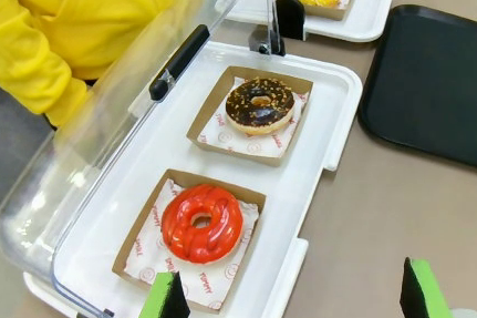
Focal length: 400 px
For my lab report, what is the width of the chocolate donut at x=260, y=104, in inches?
3.5 inches.

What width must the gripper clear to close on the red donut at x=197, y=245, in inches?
3.5 inches.

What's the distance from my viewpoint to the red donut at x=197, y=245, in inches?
16.3 inches.

